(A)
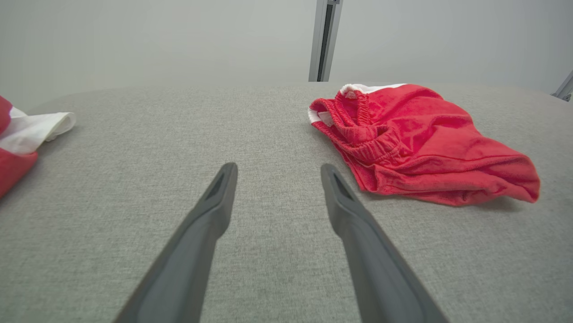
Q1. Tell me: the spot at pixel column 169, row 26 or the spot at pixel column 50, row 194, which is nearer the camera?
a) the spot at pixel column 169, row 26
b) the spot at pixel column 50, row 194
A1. b

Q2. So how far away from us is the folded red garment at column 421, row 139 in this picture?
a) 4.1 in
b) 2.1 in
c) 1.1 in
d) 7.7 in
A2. d

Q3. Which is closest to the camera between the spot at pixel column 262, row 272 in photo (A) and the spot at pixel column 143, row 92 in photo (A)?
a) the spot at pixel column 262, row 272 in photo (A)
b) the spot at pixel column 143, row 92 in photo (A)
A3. a

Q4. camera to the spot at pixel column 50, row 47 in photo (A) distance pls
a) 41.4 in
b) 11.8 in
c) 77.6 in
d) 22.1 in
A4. d

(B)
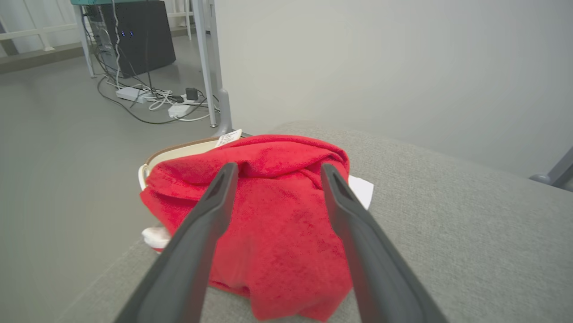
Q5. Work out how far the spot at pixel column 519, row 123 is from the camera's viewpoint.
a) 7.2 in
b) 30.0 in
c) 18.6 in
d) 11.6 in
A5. c

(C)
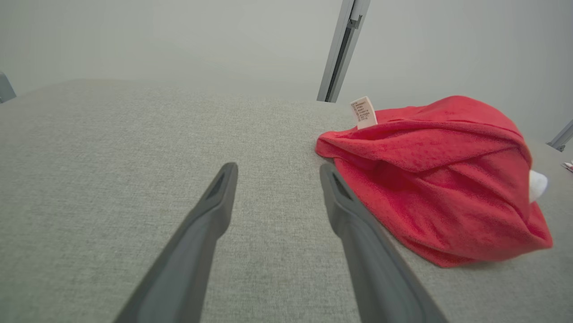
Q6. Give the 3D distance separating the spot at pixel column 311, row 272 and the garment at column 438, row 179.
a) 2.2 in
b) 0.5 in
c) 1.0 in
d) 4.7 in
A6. d

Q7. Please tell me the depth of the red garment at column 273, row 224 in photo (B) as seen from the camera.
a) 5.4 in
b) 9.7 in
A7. a

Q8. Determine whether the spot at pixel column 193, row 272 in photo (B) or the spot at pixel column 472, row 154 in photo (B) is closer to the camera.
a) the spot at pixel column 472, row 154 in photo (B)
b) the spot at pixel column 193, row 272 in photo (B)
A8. b

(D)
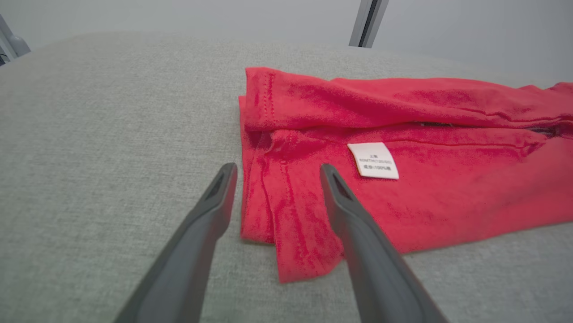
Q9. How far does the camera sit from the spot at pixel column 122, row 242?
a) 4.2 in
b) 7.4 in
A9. a

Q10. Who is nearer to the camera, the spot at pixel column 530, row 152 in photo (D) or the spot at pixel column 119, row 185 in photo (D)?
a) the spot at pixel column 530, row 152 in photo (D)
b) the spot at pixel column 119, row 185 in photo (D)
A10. b

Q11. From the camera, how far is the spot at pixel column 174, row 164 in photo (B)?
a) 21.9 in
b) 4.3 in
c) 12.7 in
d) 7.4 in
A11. d

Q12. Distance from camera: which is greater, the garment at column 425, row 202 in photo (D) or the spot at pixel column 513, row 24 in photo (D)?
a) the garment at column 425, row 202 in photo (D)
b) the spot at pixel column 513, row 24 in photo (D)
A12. b

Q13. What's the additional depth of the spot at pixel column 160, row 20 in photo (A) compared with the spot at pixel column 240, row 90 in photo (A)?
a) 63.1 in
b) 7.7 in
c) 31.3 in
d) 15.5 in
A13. b

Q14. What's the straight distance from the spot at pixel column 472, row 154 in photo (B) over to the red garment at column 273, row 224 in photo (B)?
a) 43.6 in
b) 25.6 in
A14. b

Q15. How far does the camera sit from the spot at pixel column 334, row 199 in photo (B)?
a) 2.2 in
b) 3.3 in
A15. b

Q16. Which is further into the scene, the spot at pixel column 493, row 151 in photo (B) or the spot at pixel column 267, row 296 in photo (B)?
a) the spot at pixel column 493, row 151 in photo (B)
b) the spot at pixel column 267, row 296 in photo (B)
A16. a

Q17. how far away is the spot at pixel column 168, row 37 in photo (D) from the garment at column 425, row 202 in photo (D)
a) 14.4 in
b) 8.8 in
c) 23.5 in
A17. a

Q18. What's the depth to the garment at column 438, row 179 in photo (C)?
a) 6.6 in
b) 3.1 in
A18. a

